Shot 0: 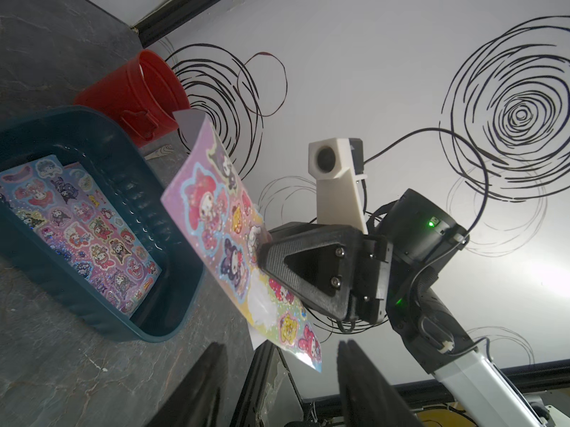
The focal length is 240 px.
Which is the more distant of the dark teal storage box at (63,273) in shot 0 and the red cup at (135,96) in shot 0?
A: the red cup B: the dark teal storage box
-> A
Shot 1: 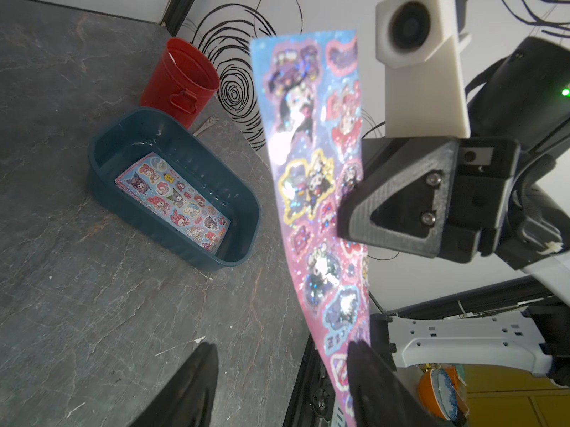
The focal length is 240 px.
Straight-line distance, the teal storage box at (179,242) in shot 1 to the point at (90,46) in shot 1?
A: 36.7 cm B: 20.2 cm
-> A
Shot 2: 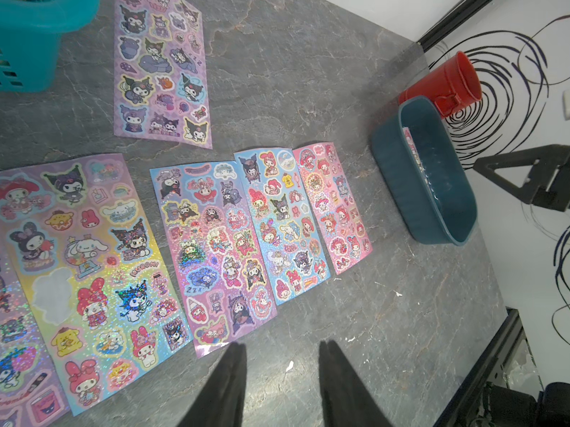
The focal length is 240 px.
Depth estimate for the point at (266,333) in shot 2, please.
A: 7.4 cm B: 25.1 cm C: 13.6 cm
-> B
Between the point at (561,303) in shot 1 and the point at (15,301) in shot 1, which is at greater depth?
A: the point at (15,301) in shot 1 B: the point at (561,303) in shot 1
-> B
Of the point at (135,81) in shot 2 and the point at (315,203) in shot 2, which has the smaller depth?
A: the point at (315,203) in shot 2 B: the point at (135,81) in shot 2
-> B
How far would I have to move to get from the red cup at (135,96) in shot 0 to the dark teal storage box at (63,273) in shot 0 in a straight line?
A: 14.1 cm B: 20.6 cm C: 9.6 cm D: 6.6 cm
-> B
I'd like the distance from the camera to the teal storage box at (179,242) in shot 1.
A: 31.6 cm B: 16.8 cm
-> A
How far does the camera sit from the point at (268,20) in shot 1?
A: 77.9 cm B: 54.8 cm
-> B
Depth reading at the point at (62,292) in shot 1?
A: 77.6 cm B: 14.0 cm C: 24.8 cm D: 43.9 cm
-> C
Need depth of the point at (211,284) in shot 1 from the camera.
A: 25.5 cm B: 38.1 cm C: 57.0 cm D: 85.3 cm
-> B
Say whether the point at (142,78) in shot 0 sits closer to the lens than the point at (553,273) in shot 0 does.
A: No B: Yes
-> B
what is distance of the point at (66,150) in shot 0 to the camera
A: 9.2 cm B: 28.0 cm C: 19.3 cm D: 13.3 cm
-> B
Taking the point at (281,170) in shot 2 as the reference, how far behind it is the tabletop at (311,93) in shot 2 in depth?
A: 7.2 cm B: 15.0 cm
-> A
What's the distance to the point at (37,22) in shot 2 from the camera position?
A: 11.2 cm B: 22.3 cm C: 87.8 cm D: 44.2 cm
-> A
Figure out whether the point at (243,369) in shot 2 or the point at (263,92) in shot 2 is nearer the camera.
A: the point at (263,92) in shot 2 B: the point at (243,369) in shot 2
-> B
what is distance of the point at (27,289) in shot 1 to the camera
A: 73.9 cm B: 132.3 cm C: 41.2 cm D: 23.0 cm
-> D
